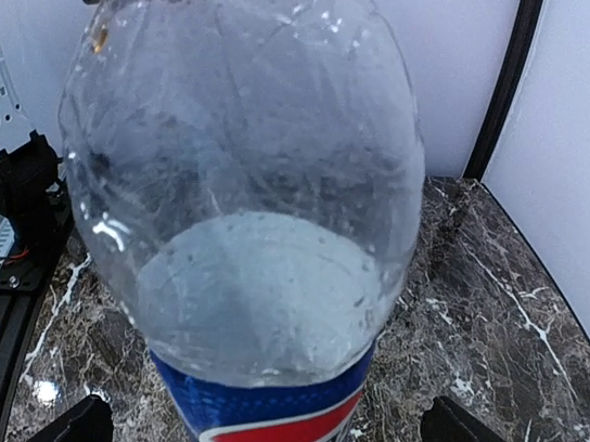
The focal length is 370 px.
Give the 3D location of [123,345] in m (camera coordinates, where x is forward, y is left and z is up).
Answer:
(0.333, 0.173, -0.125)

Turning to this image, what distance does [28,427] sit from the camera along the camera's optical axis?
24.1 centimetres

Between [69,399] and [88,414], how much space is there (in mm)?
280

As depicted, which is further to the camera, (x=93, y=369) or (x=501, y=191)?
(x=501, y=191)

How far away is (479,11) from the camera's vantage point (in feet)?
1.70

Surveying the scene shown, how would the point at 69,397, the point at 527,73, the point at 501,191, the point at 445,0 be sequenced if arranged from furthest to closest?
the point at 501,191 → the point at 527,73 → the point at 445,0 → the point at 69,397

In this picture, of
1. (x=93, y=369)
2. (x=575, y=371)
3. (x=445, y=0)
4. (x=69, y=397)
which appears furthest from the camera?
(x=445, y=0)

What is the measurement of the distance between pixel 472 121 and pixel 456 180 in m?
0.12

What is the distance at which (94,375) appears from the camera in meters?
0.30

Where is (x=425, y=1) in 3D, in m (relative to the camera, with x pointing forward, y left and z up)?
(0.502, -0.214, 0.351)

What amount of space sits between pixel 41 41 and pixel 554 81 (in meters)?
0.84

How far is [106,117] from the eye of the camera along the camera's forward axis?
0.04 m

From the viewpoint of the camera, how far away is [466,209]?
1.939 feet

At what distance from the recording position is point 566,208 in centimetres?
49.0

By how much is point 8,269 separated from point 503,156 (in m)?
0.84

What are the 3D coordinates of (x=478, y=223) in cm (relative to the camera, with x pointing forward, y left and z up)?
(56.7, -30.5, -0.2)

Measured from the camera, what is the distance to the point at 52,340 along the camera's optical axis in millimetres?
318

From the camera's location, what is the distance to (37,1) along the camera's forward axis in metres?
0.40

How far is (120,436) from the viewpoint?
26.1cm

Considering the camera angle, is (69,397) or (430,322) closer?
(69,397)

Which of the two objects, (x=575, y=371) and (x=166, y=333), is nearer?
(x=166, y=333)

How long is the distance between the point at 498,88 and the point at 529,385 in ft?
1.73

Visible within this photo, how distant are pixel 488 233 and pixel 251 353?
591 mm
